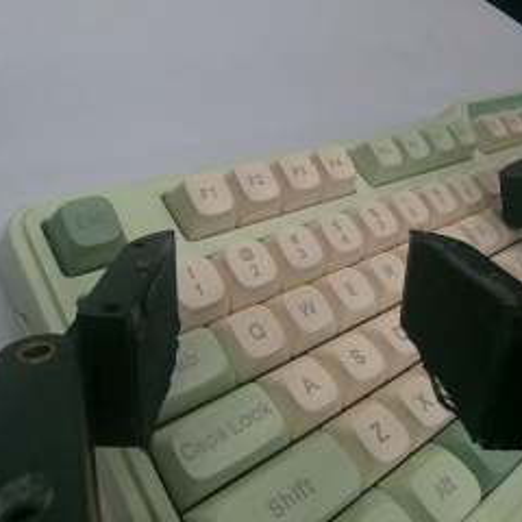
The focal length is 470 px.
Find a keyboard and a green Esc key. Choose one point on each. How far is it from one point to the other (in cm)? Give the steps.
Keyboard: pixel (309, 433), depth ≈ 11.9 cm
Green Esc key: pixel (85, 233), depth ≈ 12.4 cm
Offset across the image ≈ 7.7 cm
Depth offset = 12.4 - 11.9 = 0.5 cm
Straight-line distance = sqrt(offset across the image^2 + depth offset^2) = sqrt(7.7^2 + 0.5^2) = 7.7 cm
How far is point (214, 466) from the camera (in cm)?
10.3
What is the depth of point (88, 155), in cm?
19.9
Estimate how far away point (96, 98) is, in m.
0.224
